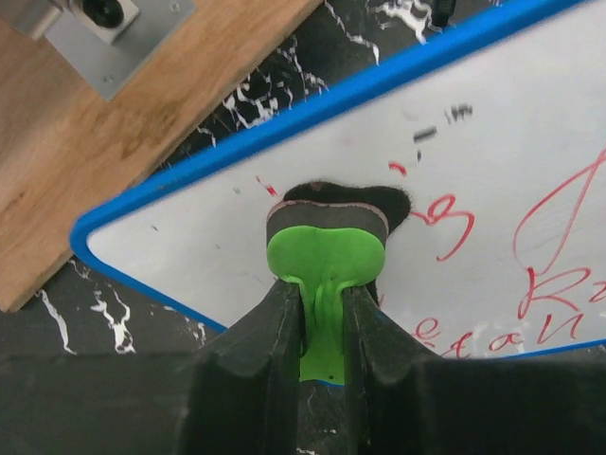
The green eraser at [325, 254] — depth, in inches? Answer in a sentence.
Along the camera's viewing axis, the green eraser at [325, 254] is 4.9 in out.
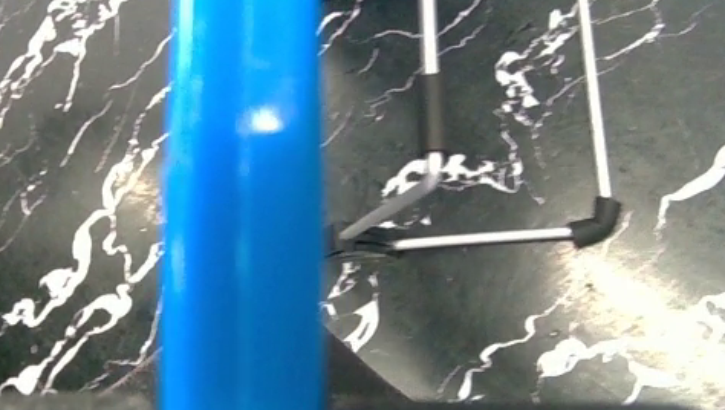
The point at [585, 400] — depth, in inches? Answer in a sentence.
Along the camera's viewing axis, the point at [585, 400] is 11.5 in out.
